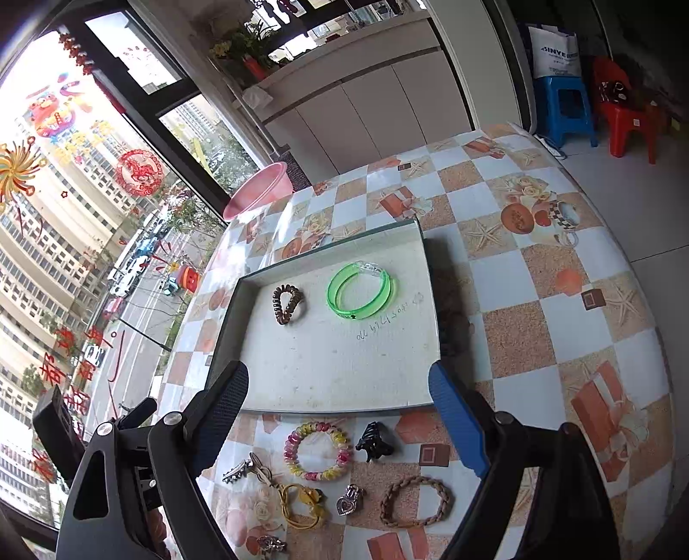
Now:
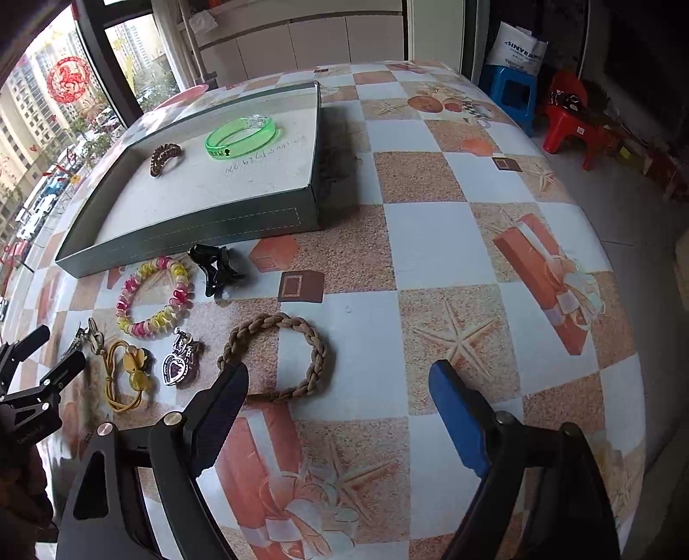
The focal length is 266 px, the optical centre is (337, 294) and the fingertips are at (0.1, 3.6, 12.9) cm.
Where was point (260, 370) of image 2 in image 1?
[407, 507]
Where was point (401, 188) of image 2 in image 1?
[506, 359]
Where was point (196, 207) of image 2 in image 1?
[339, 378]
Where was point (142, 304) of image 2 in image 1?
[305, 454]
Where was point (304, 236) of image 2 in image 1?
[435, 414]
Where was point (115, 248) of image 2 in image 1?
[276, 408]
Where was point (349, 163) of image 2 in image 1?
[463, 330]
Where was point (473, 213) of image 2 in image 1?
[560, 376]
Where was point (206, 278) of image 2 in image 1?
[364, 446]
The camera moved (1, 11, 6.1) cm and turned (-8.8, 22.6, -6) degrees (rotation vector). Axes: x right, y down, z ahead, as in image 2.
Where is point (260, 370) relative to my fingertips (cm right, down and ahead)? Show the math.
In image 1: (407, 507)
Lens distortion: too large to triangulate
Depth ≈ 12.9 cm
Right of the camera ≈ -4.0 cm
Down from the camera ≈ 3.9 cm
From the fingertips = (right, down, depth) − fingertips = (-4.0, 3.9, 12.9) − (0.1, 3.6, 12.9) = (-4.1, 0.3, 0.0) cm
Between the fingers? maybe
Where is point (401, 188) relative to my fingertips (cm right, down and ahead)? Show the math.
In image 1: (506, 359)
Lens distortion: too large to triangulate
Depth ≈ 17.7 cm
Right of the camera ≈ 4.6 cm
Down from the camera ≈ -7.7 cm
From the fingertips = (right, down, depth) − fingertips = (4.6, -7.7, 17.7) − (0.1, 3.6, 12.9) = (4.5, -11.3, 4.8) cm
Between the fingers? no
